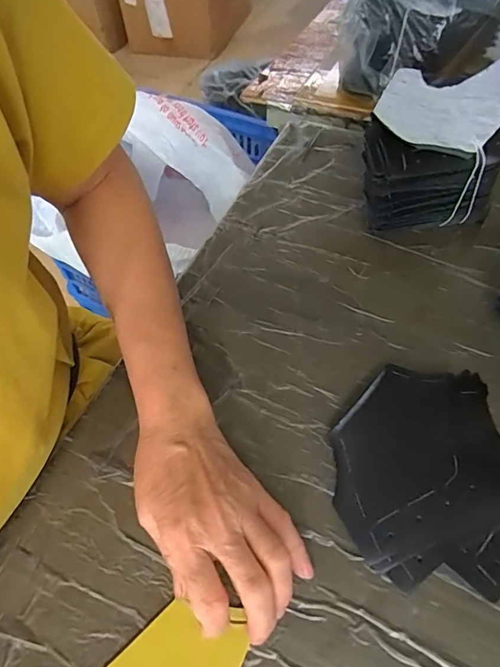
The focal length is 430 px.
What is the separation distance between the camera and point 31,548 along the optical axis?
0.287 meters

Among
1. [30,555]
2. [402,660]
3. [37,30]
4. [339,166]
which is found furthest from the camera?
[339,166]

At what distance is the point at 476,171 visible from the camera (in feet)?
1.190

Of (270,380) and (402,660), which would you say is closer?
(402,660)

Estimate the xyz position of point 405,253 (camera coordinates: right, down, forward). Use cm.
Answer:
(14.6, -7.6, 41.7)

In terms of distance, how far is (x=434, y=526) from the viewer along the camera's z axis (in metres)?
0.286

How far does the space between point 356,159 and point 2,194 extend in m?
0.391

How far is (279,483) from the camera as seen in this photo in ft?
1.016

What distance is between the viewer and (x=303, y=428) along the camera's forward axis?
0.332 meters

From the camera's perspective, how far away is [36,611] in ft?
0.886

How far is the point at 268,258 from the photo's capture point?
41.9 centimetres

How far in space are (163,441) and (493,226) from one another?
371mm

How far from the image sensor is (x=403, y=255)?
16.38 inches

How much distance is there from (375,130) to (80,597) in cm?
40.3

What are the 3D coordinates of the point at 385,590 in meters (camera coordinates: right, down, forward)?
(0.084, 0.162, 0.276)

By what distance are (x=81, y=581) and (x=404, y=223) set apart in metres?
0.392

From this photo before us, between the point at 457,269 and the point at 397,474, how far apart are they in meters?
0.207

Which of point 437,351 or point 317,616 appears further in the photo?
point 437,351

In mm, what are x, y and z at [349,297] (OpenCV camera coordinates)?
(89, -33, 394)

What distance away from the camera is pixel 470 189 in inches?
15.02

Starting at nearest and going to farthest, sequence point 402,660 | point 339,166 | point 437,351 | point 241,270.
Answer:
point 402,660
point 437,351
point 241,270
point 339,166

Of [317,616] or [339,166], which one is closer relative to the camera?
[317,616]

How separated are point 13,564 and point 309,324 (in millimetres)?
282
